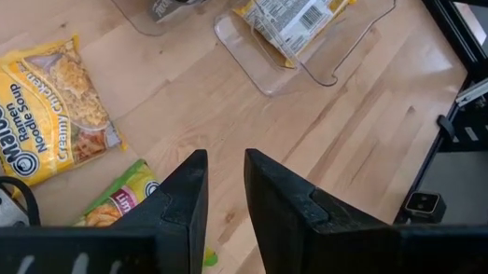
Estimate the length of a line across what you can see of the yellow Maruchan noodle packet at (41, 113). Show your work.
True size ~ 12.7 cm
Endpoints: (15, 51), (66, 170)
Apparent size = sqrt((66 - 15)**2 + (170 - 51)**2) = 129 px
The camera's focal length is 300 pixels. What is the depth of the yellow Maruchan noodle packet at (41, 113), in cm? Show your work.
Depth = focal length * true size / apparent size = 300 * 12.7 / 129 = 29.5 cm
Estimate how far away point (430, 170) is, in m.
0.632
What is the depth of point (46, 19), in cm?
33.5
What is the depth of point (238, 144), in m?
0.409
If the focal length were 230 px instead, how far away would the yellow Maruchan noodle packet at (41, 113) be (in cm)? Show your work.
Depth = focal length * true size / apparent size = 230 * 12.7 / 129 = 22.6 cm
